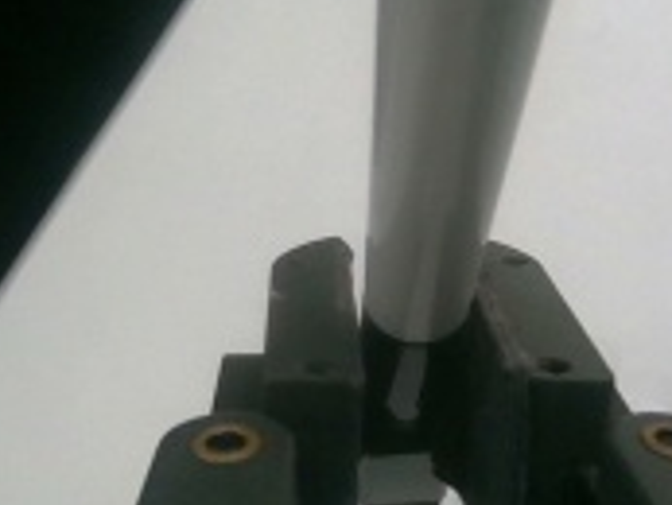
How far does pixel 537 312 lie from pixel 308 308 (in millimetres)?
24

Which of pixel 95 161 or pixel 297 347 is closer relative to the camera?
pixel 297 347

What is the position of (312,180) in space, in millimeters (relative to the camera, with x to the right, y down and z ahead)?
(-7, -21, 253)

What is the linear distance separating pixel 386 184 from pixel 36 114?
1.546 feet

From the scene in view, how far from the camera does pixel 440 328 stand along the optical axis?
0.297ft

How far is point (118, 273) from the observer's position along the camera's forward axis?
28.1 centimetres

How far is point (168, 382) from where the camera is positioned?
244 mm

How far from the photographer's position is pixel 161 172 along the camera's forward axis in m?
0.295

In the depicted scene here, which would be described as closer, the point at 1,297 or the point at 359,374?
the point at 359,374

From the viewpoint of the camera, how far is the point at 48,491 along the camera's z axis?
248mm

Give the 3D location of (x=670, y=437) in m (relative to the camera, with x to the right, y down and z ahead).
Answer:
(0.029, 0.016, 0.073)

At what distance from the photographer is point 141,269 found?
27.5 cm

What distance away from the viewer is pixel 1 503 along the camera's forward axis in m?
0.256

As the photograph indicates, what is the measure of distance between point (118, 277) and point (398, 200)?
21.8 cm

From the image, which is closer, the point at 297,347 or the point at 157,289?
the point at 297,347

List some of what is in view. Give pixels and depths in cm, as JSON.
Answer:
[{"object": "marker", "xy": [464, 48], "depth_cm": 6.1}]

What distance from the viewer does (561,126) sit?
0.214 meters
